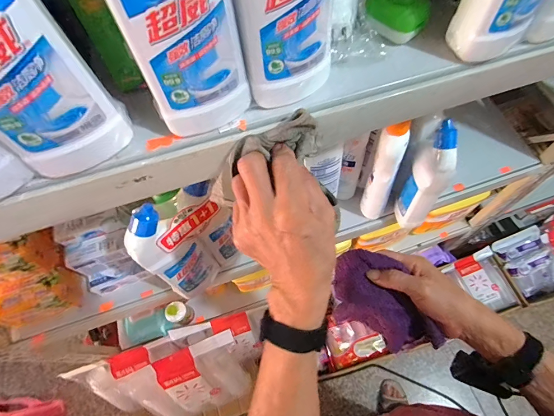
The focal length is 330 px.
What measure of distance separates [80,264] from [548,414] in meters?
0.68

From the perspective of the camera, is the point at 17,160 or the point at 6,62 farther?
the point at 17,160

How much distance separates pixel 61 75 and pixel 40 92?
18 millimetres

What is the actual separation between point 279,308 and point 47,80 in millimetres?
250

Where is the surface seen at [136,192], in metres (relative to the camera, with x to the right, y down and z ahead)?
(-0.132, -0.015, 0.329)

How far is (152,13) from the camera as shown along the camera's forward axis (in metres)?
0.21

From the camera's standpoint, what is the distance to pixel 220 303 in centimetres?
101.5

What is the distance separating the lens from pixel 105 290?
2.031ft

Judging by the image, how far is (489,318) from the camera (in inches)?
13.80

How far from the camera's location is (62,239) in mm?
565

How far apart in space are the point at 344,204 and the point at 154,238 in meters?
0.39

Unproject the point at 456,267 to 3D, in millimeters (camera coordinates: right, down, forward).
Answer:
(685, 225, 1182)

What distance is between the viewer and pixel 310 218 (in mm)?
286

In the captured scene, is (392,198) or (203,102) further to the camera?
(392,198)

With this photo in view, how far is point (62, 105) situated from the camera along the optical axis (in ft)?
0.83

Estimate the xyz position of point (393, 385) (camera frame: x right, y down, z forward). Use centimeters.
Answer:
(45.9, 69.4, 124.4)

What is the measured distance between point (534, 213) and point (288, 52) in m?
1.49

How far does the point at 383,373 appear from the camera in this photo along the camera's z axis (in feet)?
4.16

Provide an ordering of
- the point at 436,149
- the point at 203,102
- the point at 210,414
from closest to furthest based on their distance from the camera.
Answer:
the point at 203,102 < the point at 436,149 < the point at 210,414

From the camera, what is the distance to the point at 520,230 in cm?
127.0

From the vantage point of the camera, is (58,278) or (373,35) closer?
(373,35)

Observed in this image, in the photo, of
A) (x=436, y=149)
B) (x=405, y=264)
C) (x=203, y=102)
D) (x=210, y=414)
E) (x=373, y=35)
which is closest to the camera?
(x=203, y=102)

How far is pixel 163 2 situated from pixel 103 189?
179 mm
